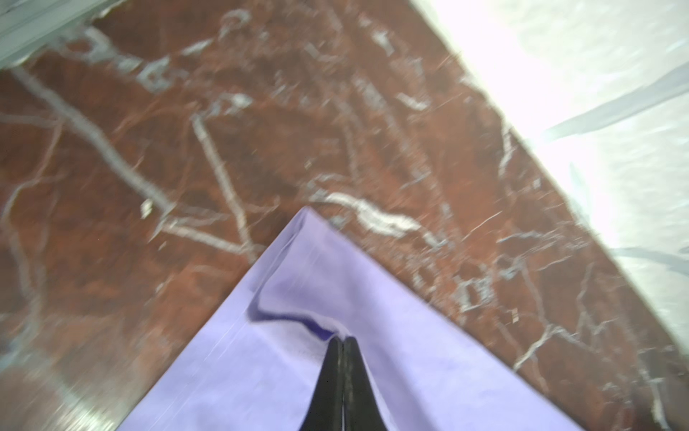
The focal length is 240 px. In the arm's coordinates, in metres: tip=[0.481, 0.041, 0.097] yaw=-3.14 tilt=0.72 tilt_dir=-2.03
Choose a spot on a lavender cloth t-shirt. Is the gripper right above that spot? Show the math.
Lavender cloth t-shirt: pixel (314, 291)
Where the gripper would land: (298, 311)
Gap right in the image: about 0.012 m
Gap up in the image: about 0.012 m
Image right, in the arm's axes = (cos(yaw), sin(yaw)) = (cos(-3.14), sin(-3.14)) = (-1.000, -0.002)
Image up, in the arm's axes = (-sin(yaw), cos(yaw)) = (0.002, -1.000)
Move = gap right * image right + gap up * image up = 0.012 * (-1.000, -0.002) + 0.012 * (0.002, -1.000) = (-0.012, -0.012) m
Goal = tip + move = (0.481, 0.041) + (-0.012, -0.012) = (0.469, 0.029) m
Length of the move = sqrt((-0.012)^2 + (-0.012)^2) = 0.017 m
Lined up (within 0.02 m)? 0.017 < 0.02, so yes
